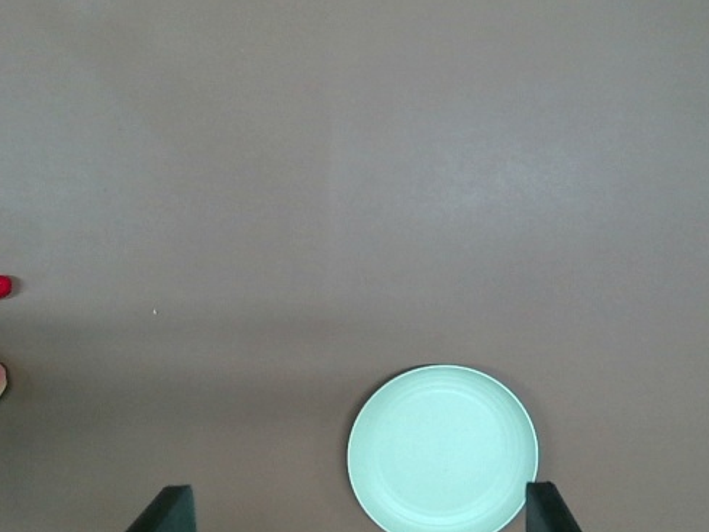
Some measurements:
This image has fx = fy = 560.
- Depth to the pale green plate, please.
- about 65.3 cm
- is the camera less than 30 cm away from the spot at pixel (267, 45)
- nope
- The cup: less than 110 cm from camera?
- not found
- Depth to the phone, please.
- can't see any phone
